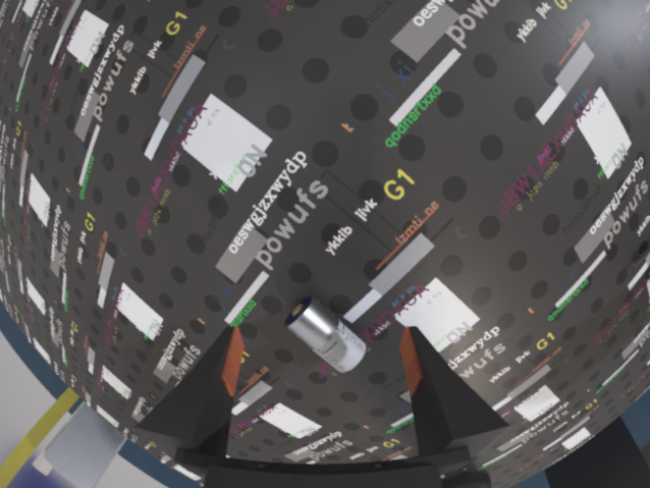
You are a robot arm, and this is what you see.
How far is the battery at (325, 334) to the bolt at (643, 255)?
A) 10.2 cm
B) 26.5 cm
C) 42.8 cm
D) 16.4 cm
B
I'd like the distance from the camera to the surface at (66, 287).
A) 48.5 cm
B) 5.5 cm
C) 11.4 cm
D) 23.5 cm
D
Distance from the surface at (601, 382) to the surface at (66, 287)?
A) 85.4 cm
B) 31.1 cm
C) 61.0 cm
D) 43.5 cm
C
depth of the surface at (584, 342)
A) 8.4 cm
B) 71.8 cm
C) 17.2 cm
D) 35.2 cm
C
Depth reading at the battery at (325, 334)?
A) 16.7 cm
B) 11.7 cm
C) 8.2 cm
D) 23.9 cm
A
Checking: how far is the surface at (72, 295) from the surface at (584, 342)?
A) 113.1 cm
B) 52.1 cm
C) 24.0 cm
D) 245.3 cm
B
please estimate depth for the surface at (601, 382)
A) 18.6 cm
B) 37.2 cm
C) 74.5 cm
A
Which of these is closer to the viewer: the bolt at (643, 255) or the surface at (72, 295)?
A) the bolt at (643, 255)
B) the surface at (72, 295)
A
